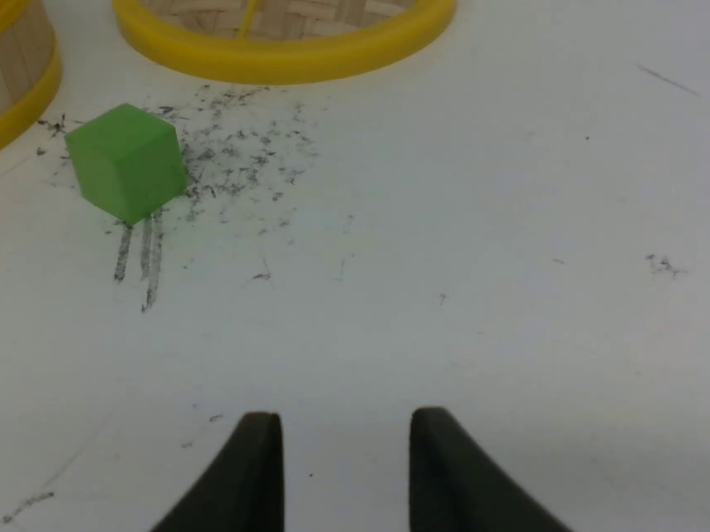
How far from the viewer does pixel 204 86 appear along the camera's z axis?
416mm

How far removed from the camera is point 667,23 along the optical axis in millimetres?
464

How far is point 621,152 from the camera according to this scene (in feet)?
1.201

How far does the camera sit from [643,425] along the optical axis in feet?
0.822

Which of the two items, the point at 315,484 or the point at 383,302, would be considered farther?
the point at 383,302

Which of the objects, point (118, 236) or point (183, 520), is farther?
point (118, 236)

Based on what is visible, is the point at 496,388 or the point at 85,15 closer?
the point at 496,388

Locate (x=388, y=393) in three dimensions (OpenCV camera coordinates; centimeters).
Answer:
(1.1, 4.4, 25.9)

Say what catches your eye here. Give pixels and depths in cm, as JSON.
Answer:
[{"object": "green cube", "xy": [126, 163], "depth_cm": 30.9}, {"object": "white tablecloth", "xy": [556, 209], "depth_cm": 33.5}]

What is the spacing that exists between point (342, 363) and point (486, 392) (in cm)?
5.1

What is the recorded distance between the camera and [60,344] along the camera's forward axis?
27.5cm

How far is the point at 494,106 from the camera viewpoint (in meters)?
0.397

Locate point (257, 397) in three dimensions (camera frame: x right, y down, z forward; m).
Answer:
(-0.034, 0.045, 0.258)

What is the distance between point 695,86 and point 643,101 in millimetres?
33

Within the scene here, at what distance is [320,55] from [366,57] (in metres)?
0.027

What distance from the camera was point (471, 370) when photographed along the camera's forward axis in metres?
0.267

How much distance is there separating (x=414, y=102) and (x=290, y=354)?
185mm

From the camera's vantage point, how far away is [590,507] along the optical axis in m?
0.229
